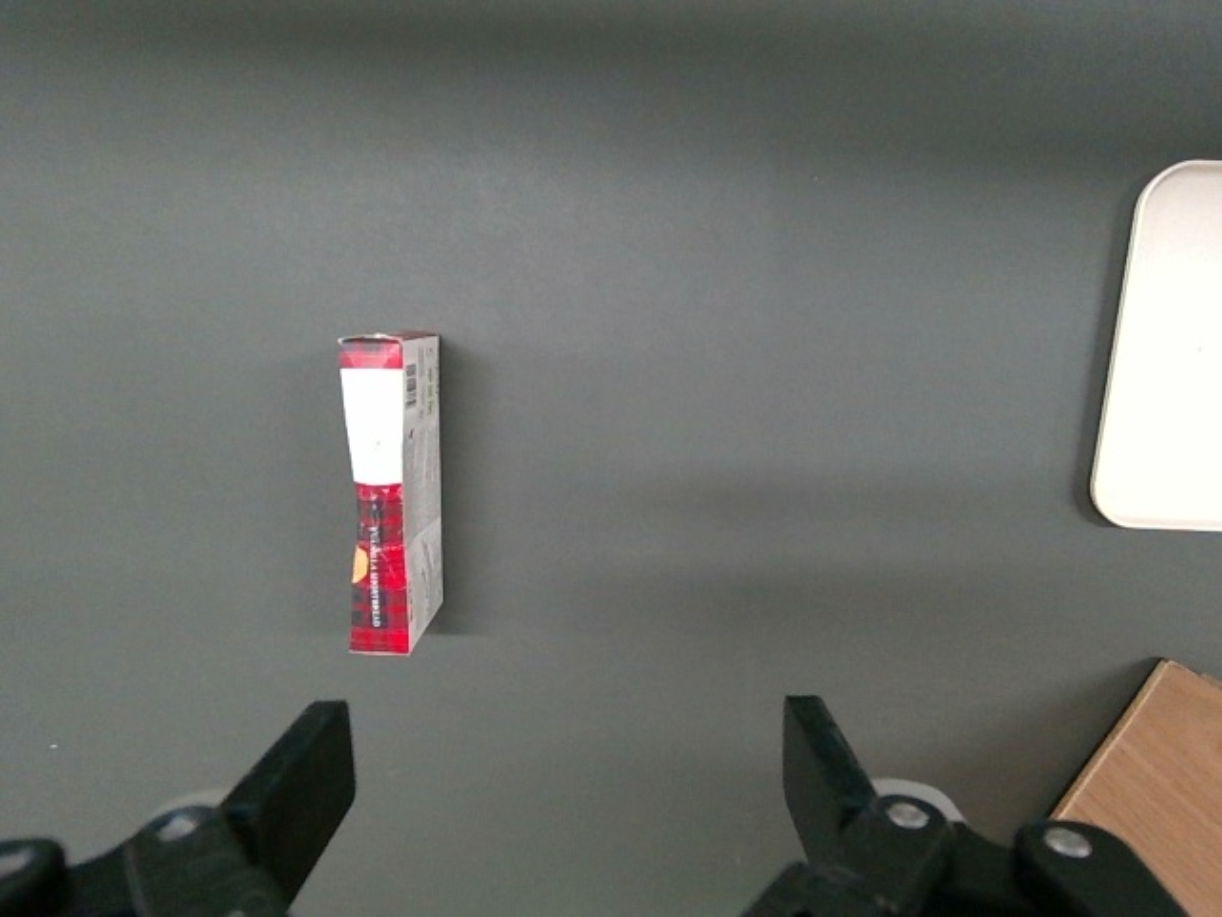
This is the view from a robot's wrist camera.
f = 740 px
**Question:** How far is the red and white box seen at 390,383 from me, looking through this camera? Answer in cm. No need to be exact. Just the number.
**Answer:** 44

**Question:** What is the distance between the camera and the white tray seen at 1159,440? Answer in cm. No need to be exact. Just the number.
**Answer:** 55

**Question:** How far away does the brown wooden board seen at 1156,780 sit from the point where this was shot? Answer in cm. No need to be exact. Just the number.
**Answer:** 54

